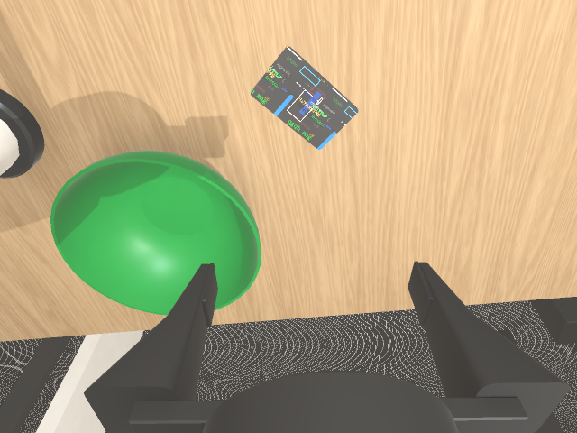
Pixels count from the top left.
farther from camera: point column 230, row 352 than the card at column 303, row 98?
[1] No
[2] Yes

2

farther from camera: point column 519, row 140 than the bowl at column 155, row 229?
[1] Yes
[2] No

2

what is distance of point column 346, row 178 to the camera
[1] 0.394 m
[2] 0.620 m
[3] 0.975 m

1

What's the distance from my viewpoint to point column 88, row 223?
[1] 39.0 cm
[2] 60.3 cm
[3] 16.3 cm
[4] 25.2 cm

1

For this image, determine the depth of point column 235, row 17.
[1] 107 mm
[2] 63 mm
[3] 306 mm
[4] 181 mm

3

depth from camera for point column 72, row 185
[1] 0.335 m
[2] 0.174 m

1

